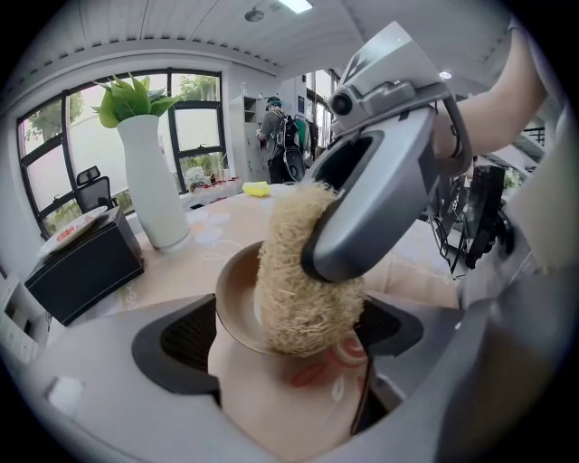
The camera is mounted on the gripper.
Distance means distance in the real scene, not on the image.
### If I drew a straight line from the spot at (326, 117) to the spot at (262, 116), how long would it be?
424 cm

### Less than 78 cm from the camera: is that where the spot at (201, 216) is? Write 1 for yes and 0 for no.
1

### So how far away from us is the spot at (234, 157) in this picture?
224 cm

